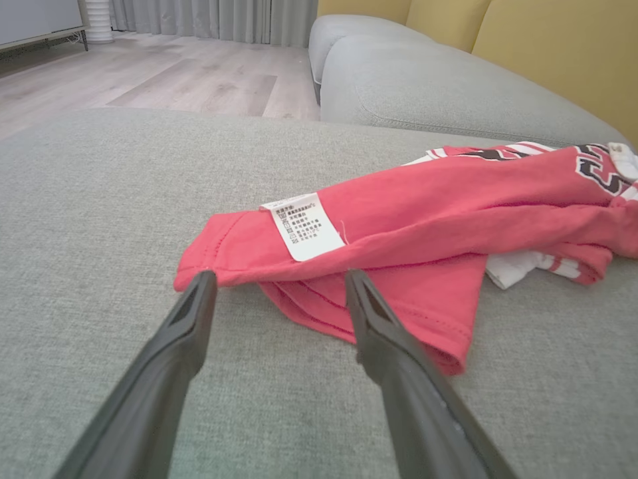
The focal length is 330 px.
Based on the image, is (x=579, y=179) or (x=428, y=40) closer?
(x=579, y=179)

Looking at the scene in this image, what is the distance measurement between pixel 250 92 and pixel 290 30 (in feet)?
5.960

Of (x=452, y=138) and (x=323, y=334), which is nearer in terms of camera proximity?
(x=323, y=334)

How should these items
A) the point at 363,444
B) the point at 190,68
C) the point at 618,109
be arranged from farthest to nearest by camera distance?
the point at 190,68
the point at 618,109
the point at 363,444

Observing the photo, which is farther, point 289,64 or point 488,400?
point 289,64

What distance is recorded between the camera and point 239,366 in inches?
5.32

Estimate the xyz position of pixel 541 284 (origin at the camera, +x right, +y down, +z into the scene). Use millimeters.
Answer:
(125, 26, 196)

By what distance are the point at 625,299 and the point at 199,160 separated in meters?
0.299

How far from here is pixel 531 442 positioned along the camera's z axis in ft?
0.435

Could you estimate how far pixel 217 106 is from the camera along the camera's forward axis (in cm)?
153.7

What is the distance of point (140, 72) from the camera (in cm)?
188.1

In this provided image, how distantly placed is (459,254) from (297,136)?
8.49 inches

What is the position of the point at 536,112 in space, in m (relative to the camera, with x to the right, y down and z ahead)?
(0.401, -0.235, 0.651)

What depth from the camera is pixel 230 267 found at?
140mm

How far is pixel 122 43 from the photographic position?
8.415ft

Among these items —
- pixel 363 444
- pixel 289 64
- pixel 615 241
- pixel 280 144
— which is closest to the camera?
pixel 363 444

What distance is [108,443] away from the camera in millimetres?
49

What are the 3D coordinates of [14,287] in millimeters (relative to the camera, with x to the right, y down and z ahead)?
(-155, 24, 145)

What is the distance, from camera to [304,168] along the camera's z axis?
10.64 inches

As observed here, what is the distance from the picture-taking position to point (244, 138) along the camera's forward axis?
1.034 ft

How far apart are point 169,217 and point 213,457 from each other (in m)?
0.141

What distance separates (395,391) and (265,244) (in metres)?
0.093

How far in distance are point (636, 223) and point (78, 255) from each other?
1.076ft
